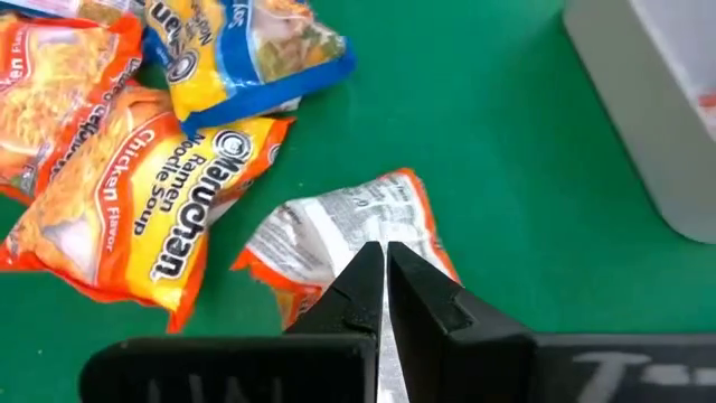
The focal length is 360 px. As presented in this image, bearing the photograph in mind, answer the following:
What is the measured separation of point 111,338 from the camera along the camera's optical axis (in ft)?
0.691

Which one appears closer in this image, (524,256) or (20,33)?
(524,256)

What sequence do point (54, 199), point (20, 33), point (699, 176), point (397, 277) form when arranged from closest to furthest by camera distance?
point (397, 277) → point (699, 176) → point (54, 199) → point (20, 33)

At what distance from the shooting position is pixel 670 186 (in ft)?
0.618

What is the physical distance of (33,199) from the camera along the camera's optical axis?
21.7 cm

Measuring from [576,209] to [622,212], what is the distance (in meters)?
0.025

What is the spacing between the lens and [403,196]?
0.604ft

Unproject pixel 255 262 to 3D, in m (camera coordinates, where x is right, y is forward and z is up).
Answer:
(-0.048, 0.173, -0.029)

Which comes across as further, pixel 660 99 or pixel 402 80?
pixel 402 80

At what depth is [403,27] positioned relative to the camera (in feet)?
0.845

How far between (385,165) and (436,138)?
0.121ft

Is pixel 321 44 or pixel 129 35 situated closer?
pixel 321 44

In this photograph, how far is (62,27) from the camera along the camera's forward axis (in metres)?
0.237

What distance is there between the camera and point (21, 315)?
0.721 ft

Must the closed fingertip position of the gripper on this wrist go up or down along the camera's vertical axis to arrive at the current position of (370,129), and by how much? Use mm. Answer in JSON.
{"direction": "up", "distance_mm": 64}

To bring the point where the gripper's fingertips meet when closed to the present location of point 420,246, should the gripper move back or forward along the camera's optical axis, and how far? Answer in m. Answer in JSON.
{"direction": "forward", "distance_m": 0.065}

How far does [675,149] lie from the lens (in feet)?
0.587

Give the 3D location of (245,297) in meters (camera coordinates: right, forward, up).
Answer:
(-0.065, 0.211, -0.056)

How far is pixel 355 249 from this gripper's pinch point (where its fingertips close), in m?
0.058

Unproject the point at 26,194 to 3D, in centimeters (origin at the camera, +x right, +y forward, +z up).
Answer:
(-19.5, 21.4, 0.3)

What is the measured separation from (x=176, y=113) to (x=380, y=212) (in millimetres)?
124

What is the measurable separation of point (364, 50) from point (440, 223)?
0.431 ft

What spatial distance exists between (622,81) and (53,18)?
359 mm

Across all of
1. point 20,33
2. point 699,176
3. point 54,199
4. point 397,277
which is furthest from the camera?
point 20,33

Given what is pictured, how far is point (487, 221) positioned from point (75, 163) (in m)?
0.232

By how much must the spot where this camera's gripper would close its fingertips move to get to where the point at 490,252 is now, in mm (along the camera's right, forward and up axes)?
(64, 97, -11)

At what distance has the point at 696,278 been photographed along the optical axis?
0.193m
